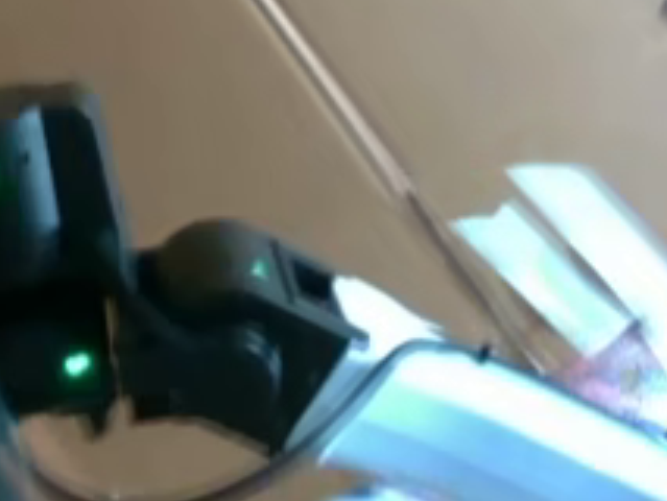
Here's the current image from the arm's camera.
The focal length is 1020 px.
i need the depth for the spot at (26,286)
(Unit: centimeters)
about 35.4 centimeters
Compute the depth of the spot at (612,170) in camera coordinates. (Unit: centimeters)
about 101.8 centimeters
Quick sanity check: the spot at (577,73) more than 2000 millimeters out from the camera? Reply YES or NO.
NO
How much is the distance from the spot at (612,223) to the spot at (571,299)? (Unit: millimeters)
about 78 millimeters
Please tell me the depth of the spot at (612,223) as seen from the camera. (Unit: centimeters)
about 102.6 centimeters
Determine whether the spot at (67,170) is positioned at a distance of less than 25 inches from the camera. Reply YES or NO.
YES
